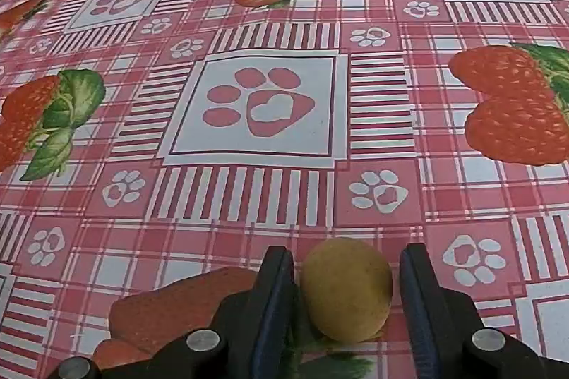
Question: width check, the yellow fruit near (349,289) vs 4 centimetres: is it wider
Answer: no

